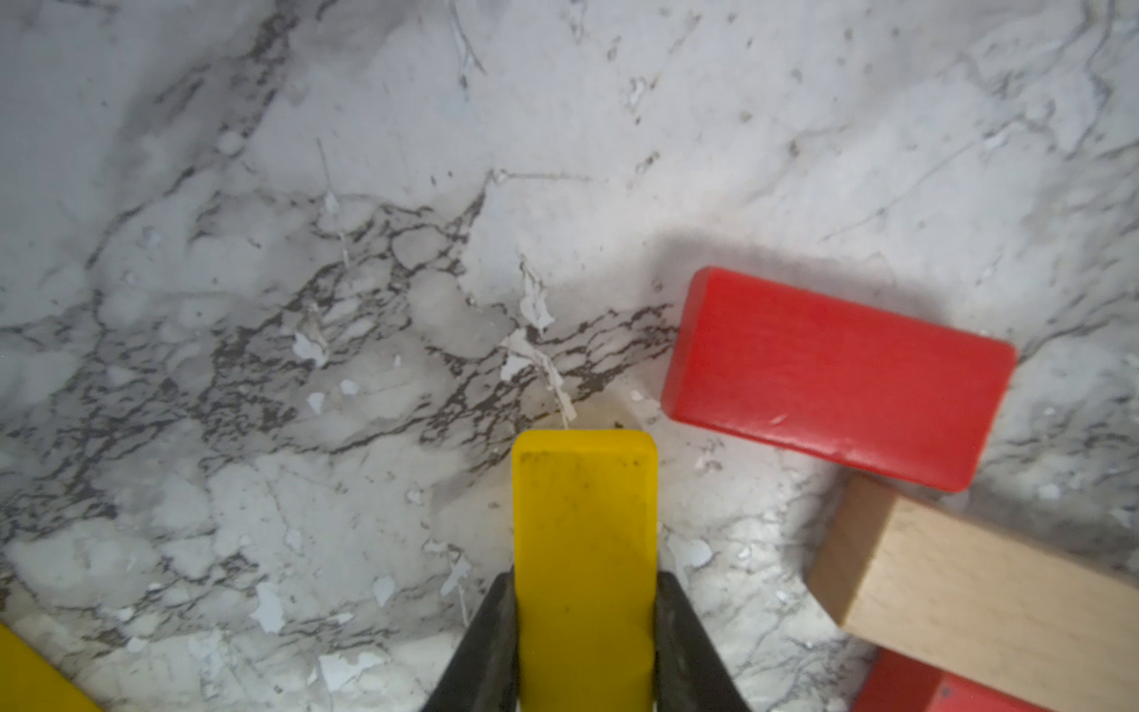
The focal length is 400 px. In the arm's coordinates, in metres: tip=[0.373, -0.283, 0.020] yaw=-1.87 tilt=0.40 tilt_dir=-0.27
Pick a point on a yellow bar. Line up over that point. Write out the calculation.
Yellow bar: at (585, 523)
Going straight down, the gripper lands at: (575, 588)
Gap right in the image ≈ 0.002 m
Gap up in the image ≈ 0.021 m
Image right, in the arm's axes = (cos(yaw), sin(yaw)) = (cos(-1.87), sin(-1.87)) = (-0.295, -0.956)
Image up, in the arm's axes = (-sin(yaw), cos(yaw)) = (0.956, -0.295)
Move = gap right × image right + gap up × image up = 0.002 × (-0.295, -0.956) + 0.021 × (0.956, -0.295) = (0.019, -0.008) m
New position = tip + move = (0.373, -0.283) + (0.019, -0.008) = (0.392, -0.291) m
Distance to move = √(0.019² + (-0.008)²) = 0.021 m
Already lined up (within 0.02 m)? 0.021 ≥ 0.02, so no
